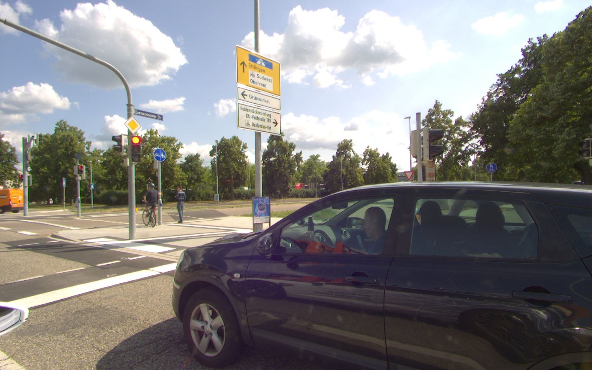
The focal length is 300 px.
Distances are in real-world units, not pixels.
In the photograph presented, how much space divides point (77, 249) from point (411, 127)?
3013 centimetres

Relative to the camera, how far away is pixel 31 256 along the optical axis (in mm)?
7202

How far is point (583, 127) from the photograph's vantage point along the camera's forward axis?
15874mm

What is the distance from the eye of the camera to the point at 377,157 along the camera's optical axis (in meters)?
73.9

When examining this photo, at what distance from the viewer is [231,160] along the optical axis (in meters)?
45.3

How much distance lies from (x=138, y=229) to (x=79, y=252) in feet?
14.5

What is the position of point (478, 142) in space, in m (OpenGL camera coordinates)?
(18.97, 4.85, -31.56)

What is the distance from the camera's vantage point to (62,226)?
13.3 m

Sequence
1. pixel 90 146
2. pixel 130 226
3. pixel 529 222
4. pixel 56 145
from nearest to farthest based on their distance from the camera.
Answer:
pixel 529 222, pixel 130 226, pixel 56 145, pixel 90 146

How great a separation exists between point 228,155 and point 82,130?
2714cm

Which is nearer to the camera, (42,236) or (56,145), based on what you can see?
(42,236)

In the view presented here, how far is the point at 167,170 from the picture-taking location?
39.4 meters

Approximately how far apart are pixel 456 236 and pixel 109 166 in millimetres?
64250

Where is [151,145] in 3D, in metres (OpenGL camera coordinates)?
(-18.76, 5.65, -39.24)

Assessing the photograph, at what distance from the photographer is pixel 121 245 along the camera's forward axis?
8534mm

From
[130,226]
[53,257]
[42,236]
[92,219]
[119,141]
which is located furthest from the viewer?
[92,219]

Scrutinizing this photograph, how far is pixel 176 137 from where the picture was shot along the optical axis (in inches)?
1681

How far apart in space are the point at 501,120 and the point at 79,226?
3377 cm

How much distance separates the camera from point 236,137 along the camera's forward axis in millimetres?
46046

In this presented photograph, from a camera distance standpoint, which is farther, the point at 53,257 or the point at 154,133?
the point at 154,133

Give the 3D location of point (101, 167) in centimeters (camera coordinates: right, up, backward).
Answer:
(-3388, 385, -5267)

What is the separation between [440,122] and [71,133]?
54240 mm

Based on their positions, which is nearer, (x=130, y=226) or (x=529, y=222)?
(x=529, y=222)
